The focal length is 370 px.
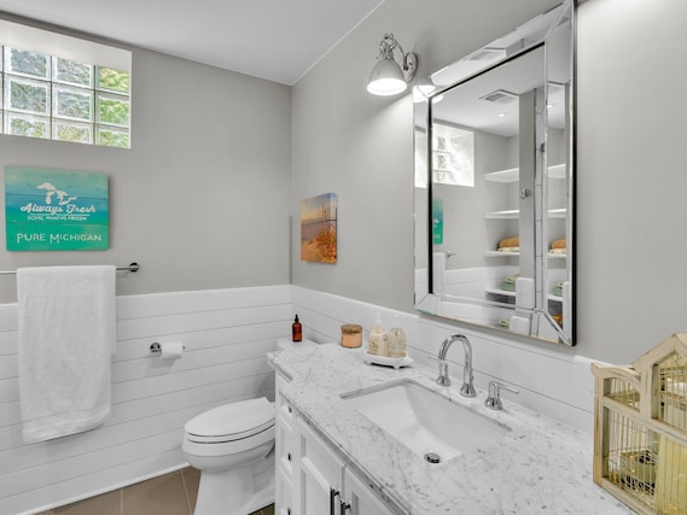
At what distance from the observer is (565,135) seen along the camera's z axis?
3.47ft

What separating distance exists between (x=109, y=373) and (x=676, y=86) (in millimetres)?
2654

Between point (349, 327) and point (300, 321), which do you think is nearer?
point (349, 327)

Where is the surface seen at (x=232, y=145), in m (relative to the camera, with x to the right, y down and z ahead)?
(-0.76, -0.77, 2.56)

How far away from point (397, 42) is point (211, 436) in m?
2.07

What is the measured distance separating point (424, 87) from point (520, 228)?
0.75 meters

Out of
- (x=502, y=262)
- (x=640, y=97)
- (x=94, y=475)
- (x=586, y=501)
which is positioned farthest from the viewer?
(x=94, y=475)

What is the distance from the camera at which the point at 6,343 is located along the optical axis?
1.98 m

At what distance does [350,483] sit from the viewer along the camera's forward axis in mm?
946

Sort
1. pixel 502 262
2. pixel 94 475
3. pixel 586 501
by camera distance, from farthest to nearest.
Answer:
pixel 94 475
pixel 502 262
pixel 586 501

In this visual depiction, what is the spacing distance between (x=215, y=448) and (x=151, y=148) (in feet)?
5.76

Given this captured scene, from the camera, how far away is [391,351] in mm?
1543

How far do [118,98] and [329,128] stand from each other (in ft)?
4.31

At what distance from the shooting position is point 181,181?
7.87 ft

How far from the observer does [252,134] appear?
262 centimetres

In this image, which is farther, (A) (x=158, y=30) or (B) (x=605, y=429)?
(A) (x=158, y=30)

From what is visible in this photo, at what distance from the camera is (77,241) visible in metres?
2.11

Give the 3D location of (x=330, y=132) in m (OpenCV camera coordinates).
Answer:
(-0.08, -0.76, 2.24)

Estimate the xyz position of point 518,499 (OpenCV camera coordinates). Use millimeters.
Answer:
(356, 493, 743)

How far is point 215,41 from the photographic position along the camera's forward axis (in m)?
2.18

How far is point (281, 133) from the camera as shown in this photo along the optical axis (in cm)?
273

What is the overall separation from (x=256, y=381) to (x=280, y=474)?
118cm
